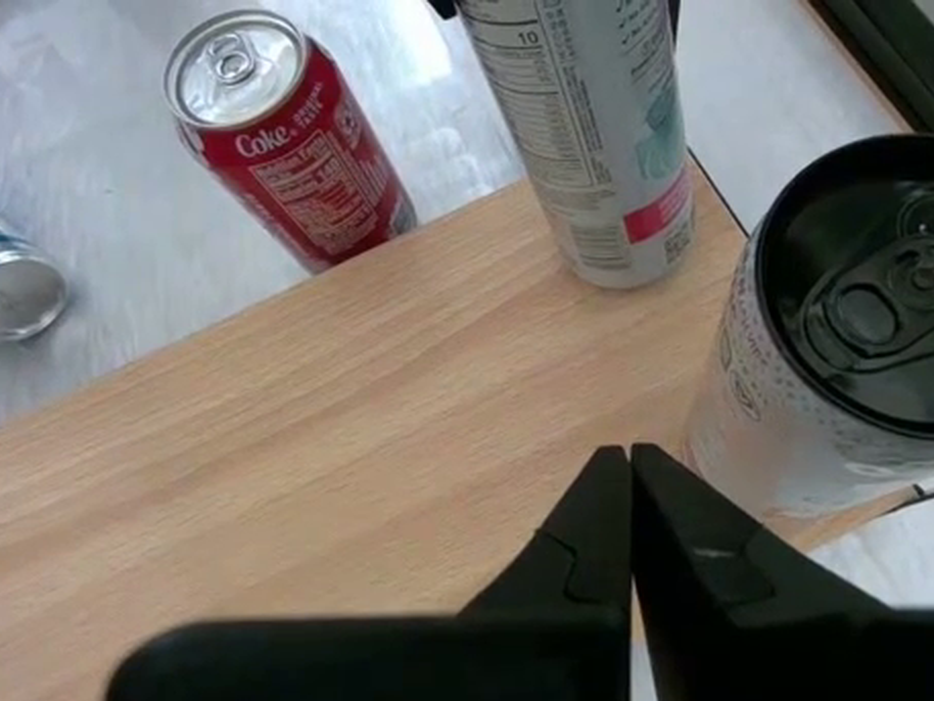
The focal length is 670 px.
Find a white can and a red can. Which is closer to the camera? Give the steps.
White can: pixel (918, 317), depth ≈ 11.1 cm
Red can: pixel (272, 123), depth ≈ 23.4 cm
Depths: 11.1 < 23.4
Answer: white can
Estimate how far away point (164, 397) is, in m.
0.282
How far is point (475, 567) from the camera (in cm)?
25.1
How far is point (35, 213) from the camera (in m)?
0.373
